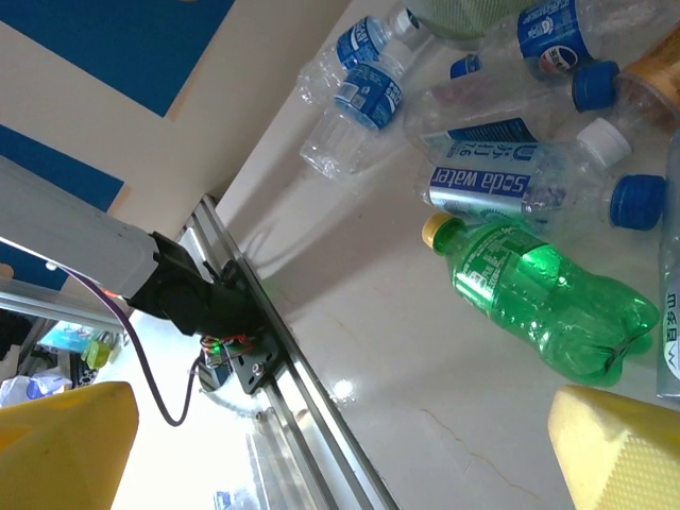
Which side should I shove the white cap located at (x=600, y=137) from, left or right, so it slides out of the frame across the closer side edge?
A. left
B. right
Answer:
A.
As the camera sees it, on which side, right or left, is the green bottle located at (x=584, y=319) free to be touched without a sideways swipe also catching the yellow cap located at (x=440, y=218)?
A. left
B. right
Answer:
B.
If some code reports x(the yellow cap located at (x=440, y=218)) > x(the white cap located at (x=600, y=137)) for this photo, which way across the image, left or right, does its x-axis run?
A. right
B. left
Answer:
B.
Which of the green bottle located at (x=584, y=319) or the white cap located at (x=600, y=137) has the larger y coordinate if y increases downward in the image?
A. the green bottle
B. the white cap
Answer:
A.
